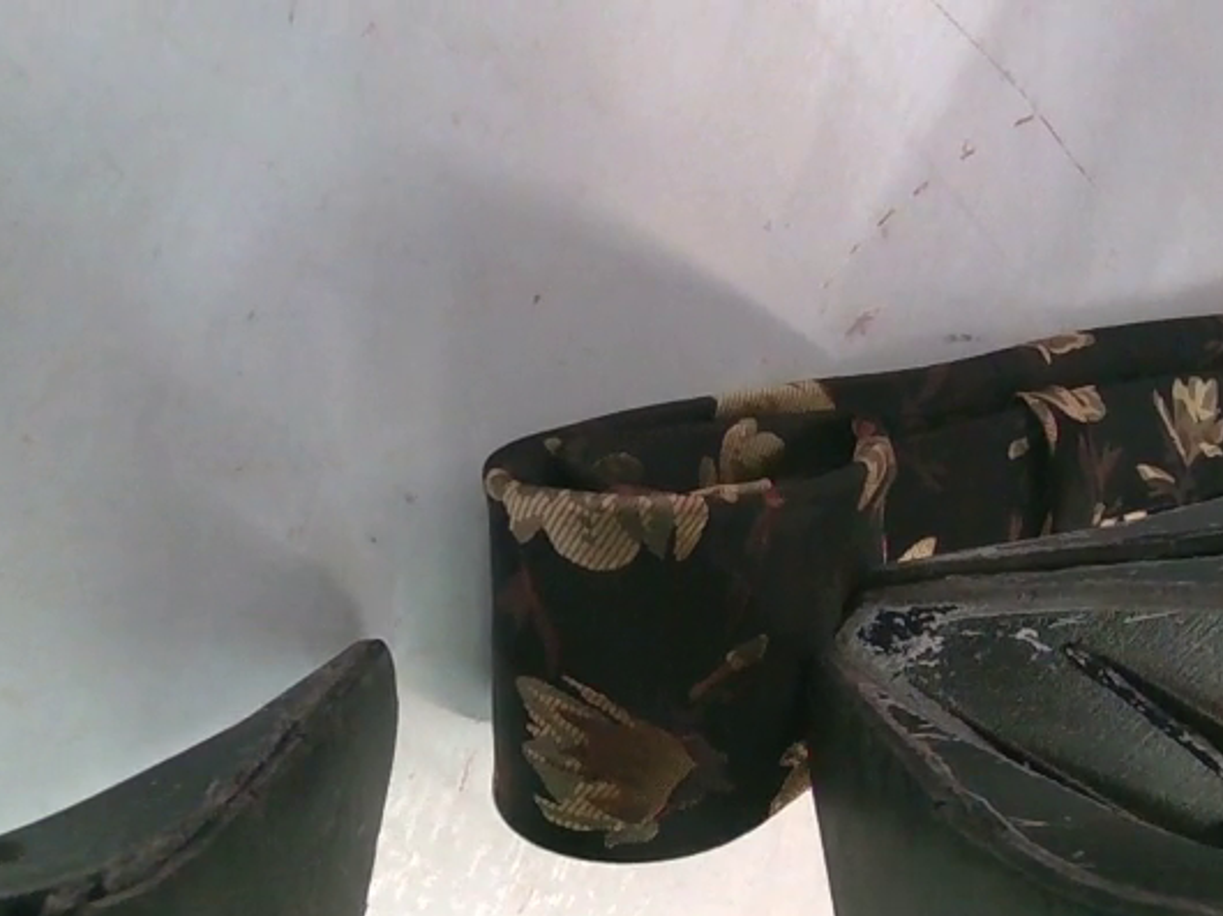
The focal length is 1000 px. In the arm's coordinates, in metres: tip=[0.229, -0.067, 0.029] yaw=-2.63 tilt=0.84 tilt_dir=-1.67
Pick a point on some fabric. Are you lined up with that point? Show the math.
Fabric: pixel (698, 517)
Going straight down, the gripper lands at: (590, 673)
Gap right in the image ~ 0.002 m
Gap up in the image ~ 0.028 m
Image right, in the arm's axes = (cos(yaw), sin(yaw)) = (cos(-2.63), sin(-2.63)) = (-0.872, -0.490)
Image up, in the arm's axes = (-sin(yaw), cos(yaw)) = (0.490, -0.872)
Move = gap right * image right + gap up * image up = 0.002 * (-0.872, -0.490) + 0.028 * (0.490, -0.872) = (0.012, -0.025) m
Goal = tip + move = (0.229, -0.067) + (0.012, -0.025) = (0.241, -0.092) m
Distance to move = sqrt(0.012**2 + (-0.025)**2) = 0.028 m
Lined up (within 0.02 m)? 0.028 >= 0.02, so no
